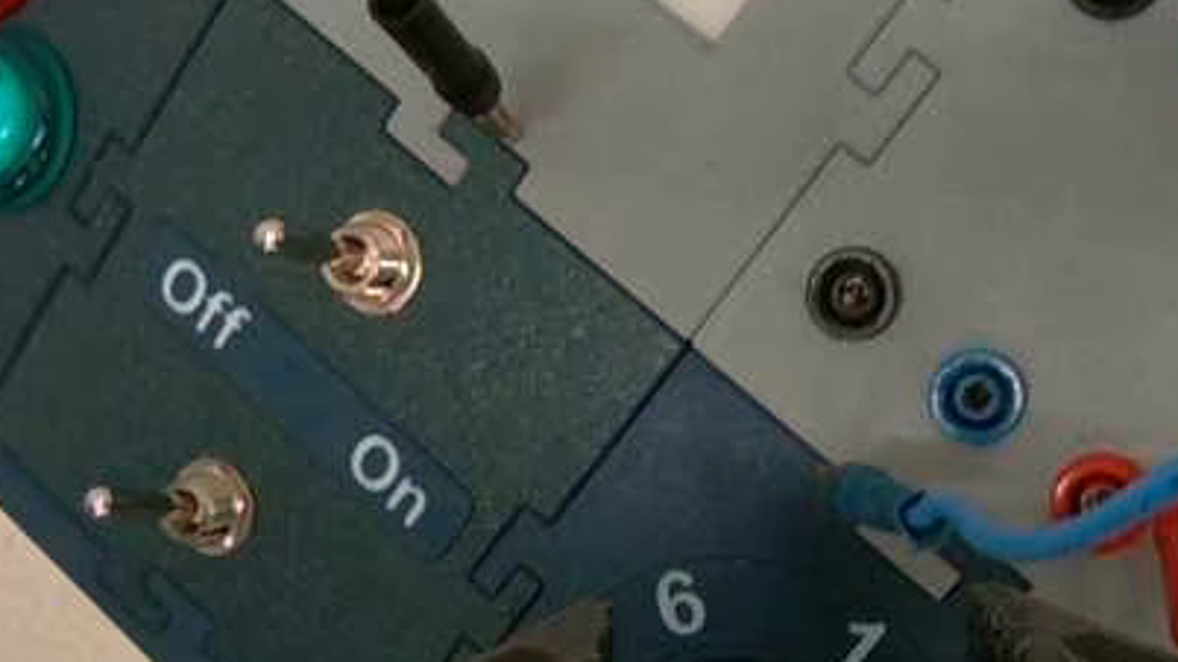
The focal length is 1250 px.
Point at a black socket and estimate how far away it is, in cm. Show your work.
Location: (854, 285)
Endpoints: (807, 292), (901, 292)
Size in pixels = 901 - 807 = 94 px
Actual size: about 1.4 cm
Depth = focal length * actual size / size in pixels = 1250 * 1.4 / 94 = 18.6 cm
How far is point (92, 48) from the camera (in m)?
0.21
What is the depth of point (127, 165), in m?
0.21
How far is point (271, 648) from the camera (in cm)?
21.6
